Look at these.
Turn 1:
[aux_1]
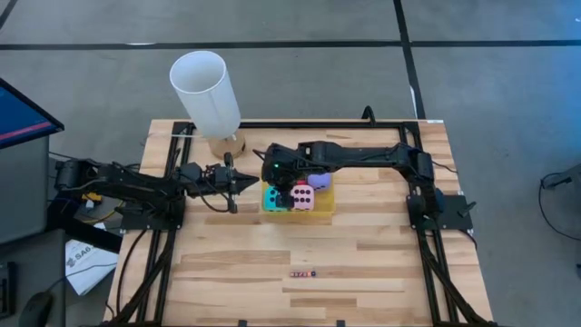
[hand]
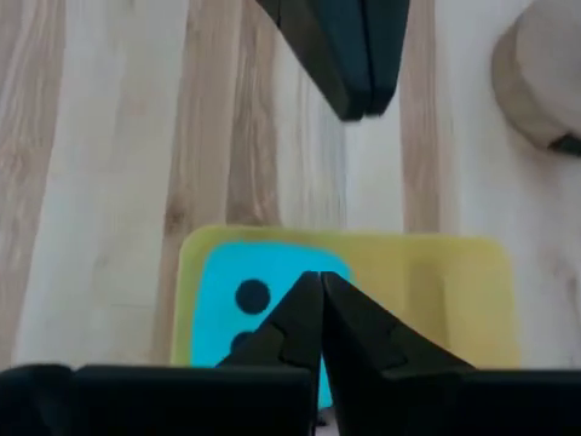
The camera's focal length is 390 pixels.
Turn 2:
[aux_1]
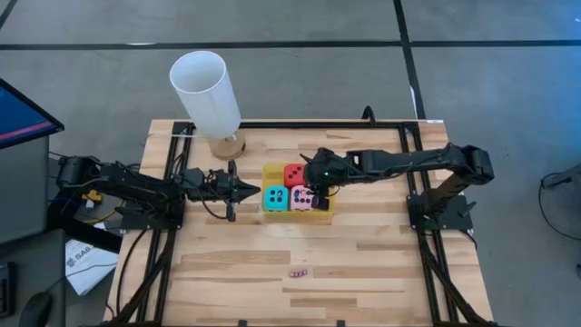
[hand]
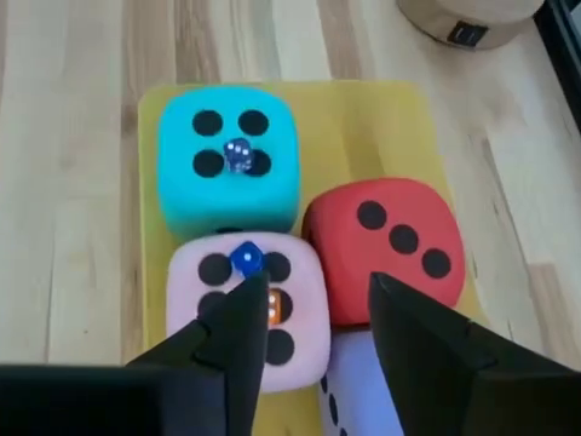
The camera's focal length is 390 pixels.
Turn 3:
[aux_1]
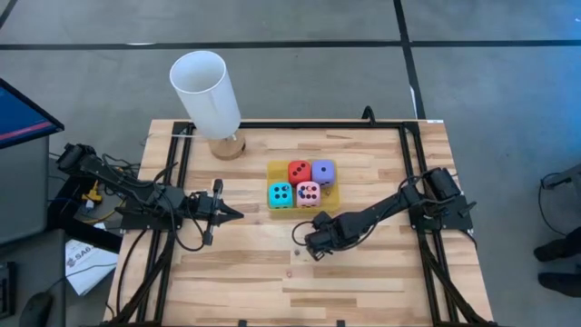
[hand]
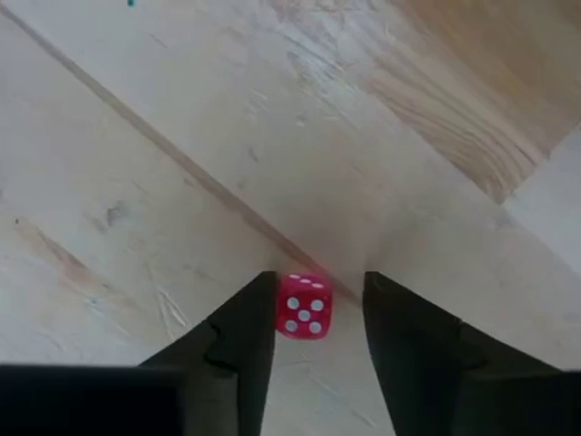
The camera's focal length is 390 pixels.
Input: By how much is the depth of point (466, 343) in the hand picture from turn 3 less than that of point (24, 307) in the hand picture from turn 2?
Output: 7.3 in
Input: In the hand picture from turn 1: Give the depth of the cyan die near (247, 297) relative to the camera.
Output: About 7.5 in
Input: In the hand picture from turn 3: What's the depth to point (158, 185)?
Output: About 4.3 in
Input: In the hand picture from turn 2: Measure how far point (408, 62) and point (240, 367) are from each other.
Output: About 14.2 in
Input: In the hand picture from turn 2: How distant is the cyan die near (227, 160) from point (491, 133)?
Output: About 10.2 in
